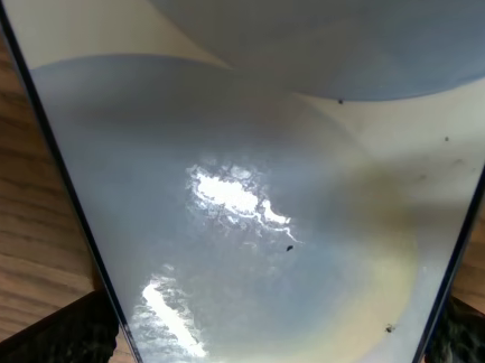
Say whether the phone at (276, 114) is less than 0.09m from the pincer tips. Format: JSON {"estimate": true}
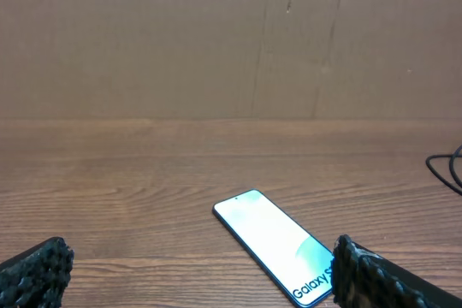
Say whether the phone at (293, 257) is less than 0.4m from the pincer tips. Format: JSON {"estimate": true}
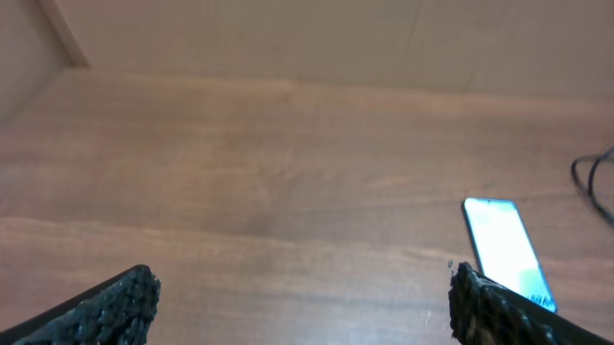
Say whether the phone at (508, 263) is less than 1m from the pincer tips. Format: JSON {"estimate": true}
